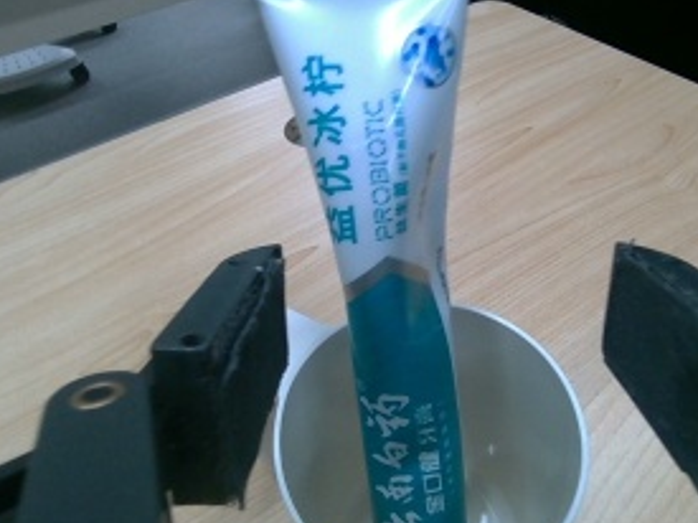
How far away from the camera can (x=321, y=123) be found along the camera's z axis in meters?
0.110

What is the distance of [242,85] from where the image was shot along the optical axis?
166.1 centimetres

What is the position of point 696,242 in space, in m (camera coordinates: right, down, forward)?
(0.189, -0.010, 0.285)

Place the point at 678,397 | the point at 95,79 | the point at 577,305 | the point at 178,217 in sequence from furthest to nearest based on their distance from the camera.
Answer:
the point at 95,79, the point at 178,217, the point at 577,305, the point at 678,397

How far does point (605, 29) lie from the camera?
1.306 meters

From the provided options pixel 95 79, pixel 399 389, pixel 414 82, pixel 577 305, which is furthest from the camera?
pixel 95 79

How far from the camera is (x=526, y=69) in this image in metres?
0.421

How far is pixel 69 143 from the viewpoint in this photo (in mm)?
1540

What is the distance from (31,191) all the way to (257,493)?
27.0cm

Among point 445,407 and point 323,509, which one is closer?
point 445,407

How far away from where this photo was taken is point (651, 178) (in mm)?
321

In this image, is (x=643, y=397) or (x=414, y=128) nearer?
(x=643, y=397)

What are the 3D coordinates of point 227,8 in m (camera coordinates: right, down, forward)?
(-0.450, -0.940, 2.062)

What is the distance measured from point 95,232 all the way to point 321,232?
0.454ft

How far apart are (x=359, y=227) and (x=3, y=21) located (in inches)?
53.18

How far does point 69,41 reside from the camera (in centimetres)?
197.5

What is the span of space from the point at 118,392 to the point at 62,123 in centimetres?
178.8

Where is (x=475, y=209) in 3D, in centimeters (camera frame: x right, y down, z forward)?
(7.5, -3.1, 32.0)

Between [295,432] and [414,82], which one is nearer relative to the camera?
[414,82]

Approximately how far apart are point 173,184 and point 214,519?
0.724 feet

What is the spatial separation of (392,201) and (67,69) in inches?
75.29

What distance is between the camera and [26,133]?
5.234 ft

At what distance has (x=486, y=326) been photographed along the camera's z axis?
0.503ft
